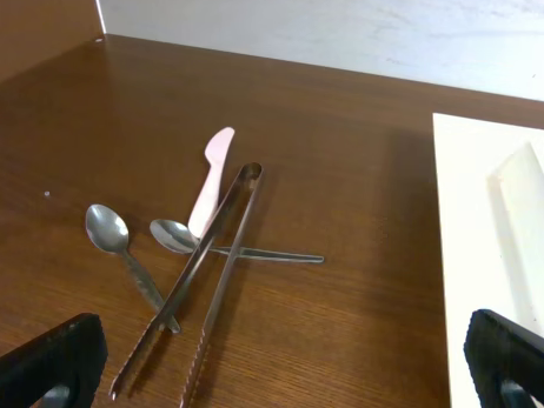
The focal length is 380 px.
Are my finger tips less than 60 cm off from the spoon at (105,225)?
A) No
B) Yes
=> B
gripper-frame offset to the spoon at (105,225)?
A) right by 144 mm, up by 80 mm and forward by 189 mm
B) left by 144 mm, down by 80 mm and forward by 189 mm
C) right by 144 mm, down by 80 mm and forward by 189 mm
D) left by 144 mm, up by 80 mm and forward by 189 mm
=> B
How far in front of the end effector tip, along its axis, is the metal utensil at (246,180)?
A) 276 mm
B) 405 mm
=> A
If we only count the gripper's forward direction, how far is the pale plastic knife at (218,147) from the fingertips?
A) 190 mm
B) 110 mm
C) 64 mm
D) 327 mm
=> D
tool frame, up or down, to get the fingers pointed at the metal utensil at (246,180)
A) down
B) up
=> A
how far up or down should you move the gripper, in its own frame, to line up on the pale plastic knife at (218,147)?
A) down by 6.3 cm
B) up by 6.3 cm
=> A
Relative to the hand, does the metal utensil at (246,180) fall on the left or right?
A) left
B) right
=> A
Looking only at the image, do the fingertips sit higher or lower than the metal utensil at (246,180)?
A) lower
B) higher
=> A
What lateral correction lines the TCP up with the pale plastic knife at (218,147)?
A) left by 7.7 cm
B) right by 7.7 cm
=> A
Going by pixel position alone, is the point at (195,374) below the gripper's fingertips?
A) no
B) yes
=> B
